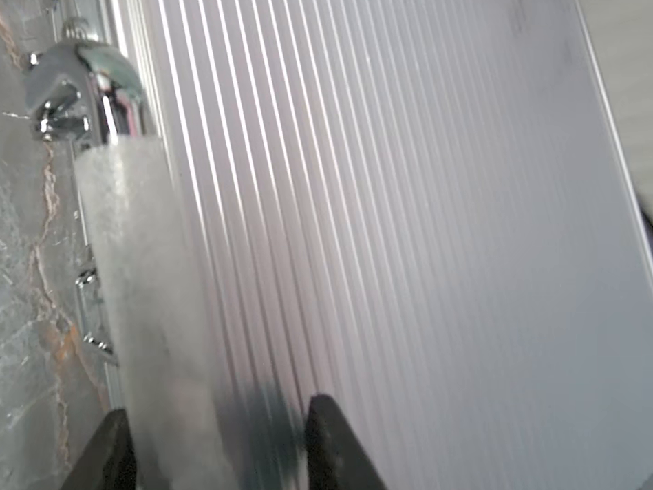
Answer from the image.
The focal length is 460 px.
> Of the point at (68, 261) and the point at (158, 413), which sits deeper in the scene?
the point at (68, 261)
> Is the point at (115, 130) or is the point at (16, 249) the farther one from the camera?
the point at (16, 249)
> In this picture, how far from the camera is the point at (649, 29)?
26.9 cm
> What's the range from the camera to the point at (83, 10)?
8.5 cm
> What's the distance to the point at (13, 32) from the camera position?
12.1 cm
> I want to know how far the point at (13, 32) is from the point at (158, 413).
12.1 cm
